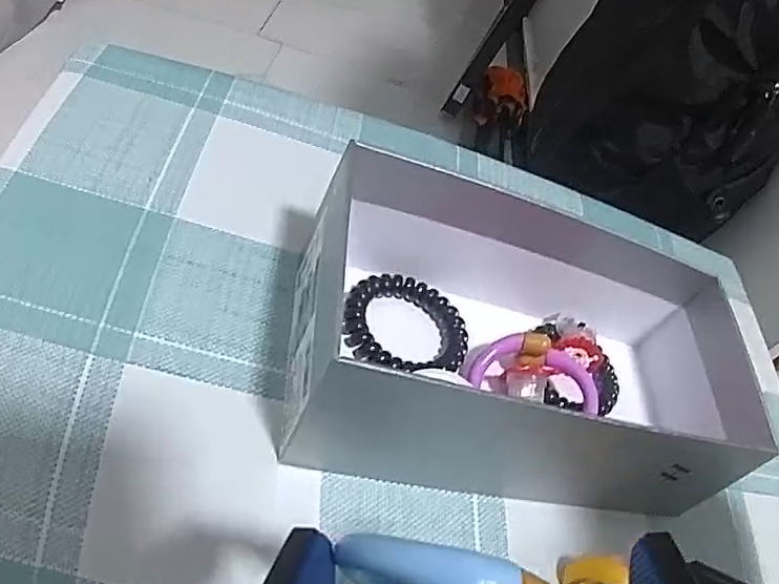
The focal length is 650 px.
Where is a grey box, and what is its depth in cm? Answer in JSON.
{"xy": [674, 334], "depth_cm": 30.6}
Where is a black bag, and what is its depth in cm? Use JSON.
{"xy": [702, 59], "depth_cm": 44.4}
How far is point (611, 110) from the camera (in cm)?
52.7
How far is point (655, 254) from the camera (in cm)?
27.4
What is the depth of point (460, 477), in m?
0.224
